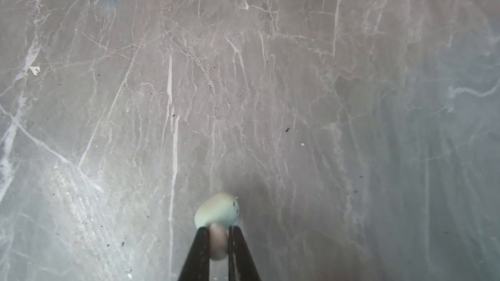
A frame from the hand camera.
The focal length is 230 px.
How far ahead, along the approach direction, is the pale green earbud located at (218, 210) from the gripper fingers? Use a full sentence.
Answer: Depth-wise, along the approach, the pale green earbud located at (218, 210) lies in front of the fingers by 0.3 inches.
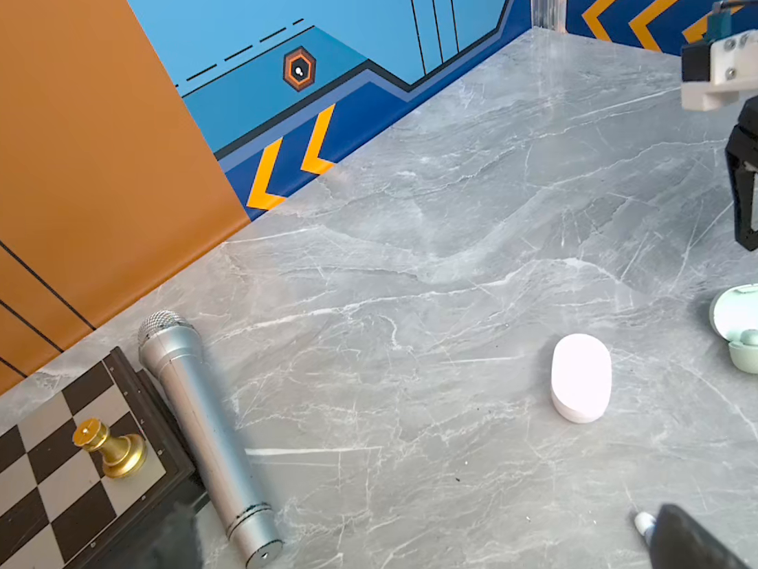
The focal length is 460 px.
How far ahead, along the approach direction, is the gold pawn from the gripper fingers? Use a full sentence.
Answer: Depth-wise, along the approach, the gold pawn lies in front of the fingers by 6.8 inches.
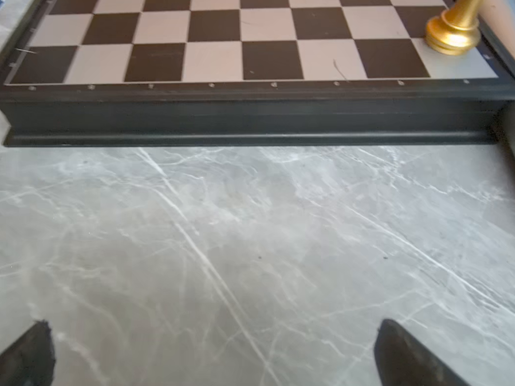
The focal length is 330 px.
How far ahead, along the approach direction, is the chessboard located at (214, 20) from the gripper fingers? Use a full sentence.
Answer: Depth-wise, along the approach, the chessboard lies in front of the fingers by 7.2 inches.
